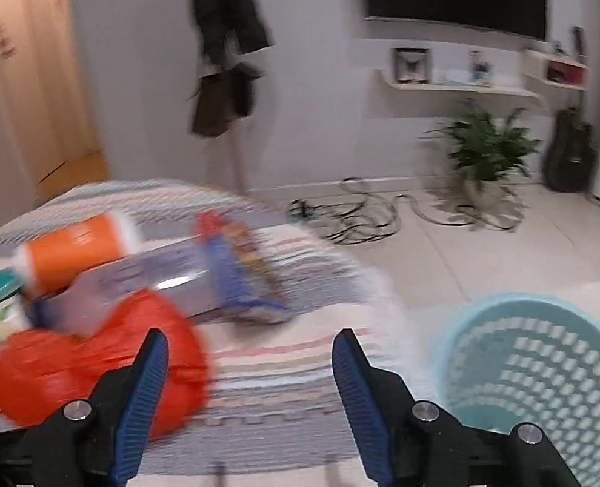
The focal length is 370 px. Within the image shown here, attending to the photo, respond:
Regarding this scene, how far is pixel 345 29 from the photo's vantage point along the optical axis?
4.859 feet

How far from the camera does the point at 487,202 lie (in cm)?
170.8

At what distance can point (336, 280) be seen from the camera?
0.308 metres

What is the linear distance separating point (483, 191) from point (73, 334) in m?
1.833

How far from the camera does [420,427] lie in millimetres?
71

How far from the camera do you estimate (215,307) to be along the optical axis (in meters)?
0.268

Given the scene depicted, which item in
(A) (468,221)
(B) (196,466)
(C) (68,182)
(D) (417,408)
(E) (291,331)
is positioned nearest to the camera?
(D) (417,408)

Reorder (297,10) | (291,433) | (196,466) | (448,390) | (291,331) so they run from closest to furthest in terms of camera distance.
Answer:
(196,466) → (291,433) → (291,331) → (448,390) → (297,10)

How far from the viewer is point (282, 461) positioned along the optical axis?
0.191 m

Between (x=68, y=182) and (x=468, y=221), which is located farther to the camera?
(x=68, y=182)

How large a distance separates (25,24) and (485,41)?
332.0 cm

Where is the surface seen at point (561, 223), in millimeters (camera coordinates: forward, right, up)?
(1632, 1405, 108)

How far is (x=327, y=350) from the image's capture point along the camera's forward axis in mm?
254

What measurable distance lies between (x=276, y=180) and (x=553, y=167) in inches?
66.10

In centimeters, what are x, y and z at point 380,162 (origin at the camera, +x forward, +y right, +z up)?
(186.8, 41.9, 41.4)

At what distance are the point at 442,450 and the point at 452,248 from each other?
159.1cm

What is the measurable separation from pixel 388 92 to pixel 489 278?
967 mm

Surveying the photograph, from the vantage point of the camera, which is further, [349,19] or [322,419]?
[349,19]

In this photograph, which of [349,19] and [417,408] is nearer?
[417,408]

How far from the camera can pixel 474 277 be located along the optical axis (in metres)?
1.370

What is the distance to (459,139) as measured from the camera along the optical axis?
5.354ft

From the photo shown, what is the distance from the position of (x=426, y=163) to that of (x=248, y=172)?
0.941 m

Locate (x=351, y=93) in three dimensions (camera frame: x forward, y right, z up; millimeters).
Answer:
(1656, 258, 704)
